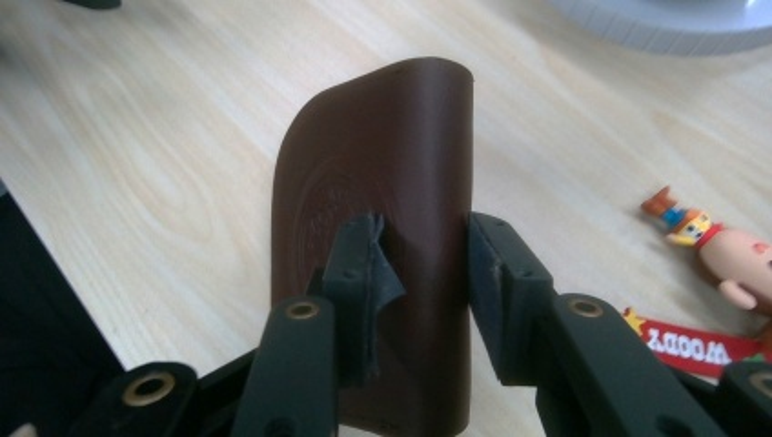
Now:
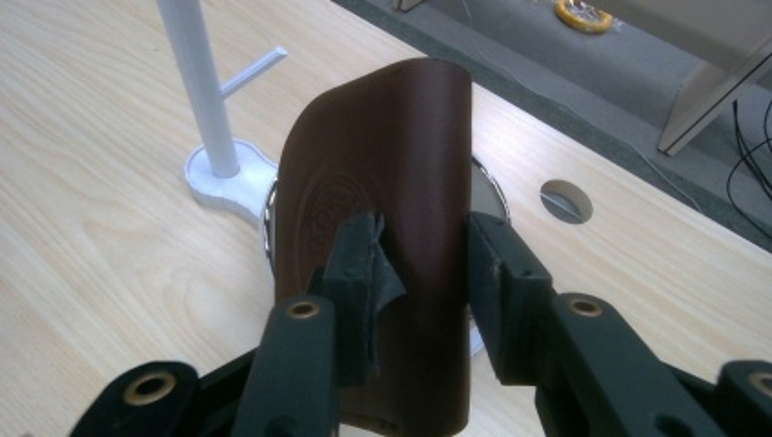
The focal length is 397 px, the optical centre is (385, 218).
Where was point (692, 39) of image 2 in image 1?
out of view
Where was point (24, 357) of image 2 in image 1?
[279, 18]
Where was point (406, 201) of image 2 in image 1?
moved
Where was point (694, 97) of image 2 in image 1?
out of view
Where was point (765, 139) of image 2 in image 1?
out of view
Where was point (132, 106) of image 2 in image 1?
out of view
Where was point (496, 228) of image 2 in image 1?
on the gripper
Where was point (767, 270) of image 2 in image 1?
out of view
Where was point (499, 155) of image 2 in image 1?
out of view
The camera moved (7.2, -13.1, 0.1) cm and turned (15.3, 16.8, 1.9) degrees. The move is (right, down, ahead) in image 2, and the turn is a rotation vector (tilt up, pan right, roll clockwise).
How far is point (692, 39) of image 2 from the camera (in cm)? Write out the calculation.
In image 1: out of view, so can't triangulate
Depth by eye ≈ 121.3 cm
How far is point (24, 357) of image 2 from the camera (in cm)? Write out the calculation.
In image 1: (279, 18)
Lens distortion: small
With the camera's turn undone = (279, 18) rotated by (-15.3, -16.8, -1.9) degrees = (152, 127)
Parallax in y = 127 − 357 = -230 px
Pixels from centre = 127 − 218 = -91 px
Depth = (focal length × move down − pixels from centre × move ahead) / parallax = (397 × (-13.1) − (-91) × 0.1) / (-230) = (-5200.7 − (-9.1)) / (-230) = -5191.6 / (-230) = 22.6 cm
